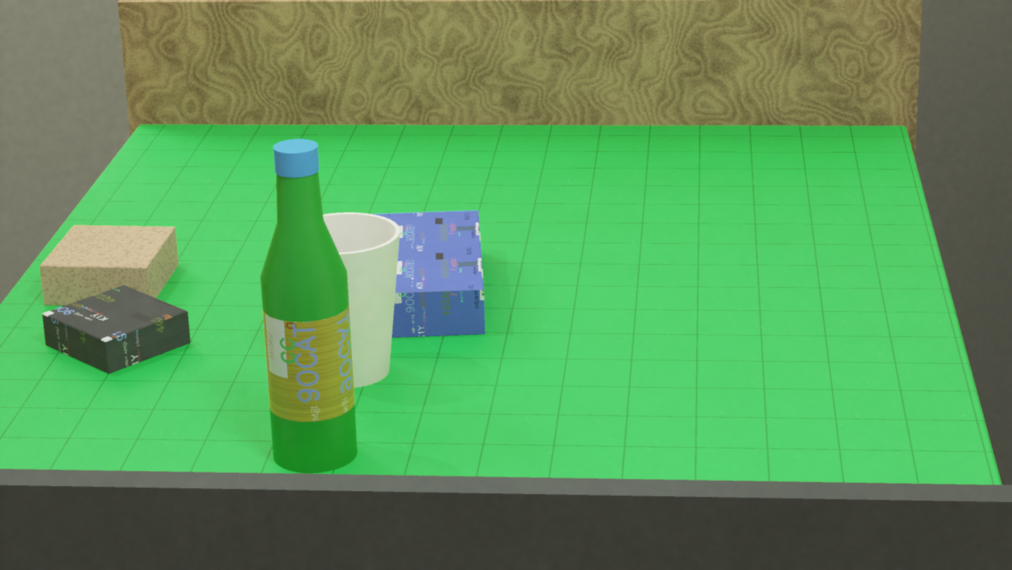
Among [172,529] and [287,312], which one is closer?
[172,529]

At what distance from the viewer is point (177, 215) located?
80.23 inches

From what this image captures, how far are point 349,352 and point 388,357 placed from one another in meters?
0.158

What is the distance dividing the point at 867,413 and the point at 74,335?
0.617 meters

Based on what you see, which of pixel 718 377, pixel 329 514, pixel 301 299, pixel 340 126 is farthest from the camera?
pixel 340 126

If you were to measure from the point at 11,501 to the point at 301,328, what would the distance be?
315 mm

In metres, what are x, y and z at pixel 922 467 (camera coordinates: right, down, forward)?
(0.289, 0.127, 1.525)

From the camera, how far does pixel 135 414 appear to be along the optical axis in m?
1.639

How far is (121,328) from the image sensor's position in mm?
1718

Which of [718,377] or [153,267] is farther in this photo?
[153,267]

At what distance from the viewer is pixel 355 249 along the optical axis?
1704 mm

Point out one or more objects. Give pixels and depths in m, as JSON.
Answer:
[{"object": "box", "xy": [116, 328], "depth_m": 1.719}]

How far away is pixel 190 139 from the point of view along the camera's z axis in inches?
88.57

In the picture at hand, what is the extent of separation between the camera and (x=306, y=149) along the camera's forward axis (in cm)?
147.6

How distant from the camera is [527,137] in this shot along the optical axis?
222.8cm

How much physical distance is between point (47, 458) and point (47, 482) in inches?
13.86

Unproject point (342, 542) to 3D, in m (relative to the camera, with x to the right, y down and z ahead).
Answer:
(-0.091, 0.143, 1.223)

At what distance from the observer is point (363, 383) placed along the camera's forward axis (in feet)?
5.492
